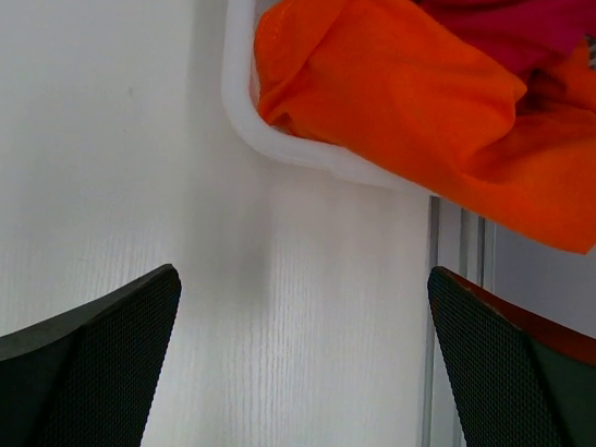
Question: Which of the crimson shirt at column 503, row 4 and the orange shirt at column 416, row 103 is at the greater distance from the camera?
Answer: The crimson shirt

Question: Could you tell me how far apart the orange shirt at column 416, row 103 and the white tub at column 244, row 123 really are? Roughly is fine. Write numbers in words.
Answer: Eight centimetres

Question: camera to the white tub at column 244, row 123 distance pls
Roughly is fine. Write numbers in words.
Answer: Twenty-one centimetres

